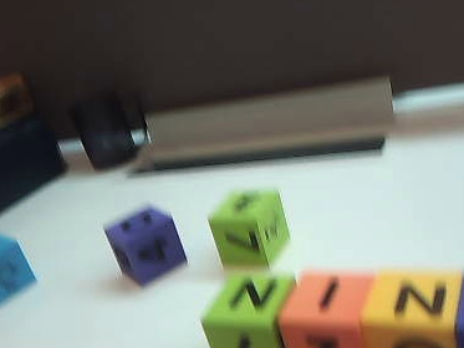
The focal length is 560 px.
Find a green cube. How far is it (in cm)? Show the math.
Pixel: (249, 226)
Edges: (212, 230), (287, 227)
Span in pixels = √((287 − 212)² + (230 − 227)²) = 75 px
Real span ≈ 7.1 cm
Depth = focal length × real span ÷ span in pixels = 560 × 7.1 ÷ 75 = 53.0 cm
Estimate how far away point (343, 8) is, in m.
0.693
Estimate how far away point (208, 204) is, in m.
0.659
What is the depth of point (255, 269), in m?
0.504
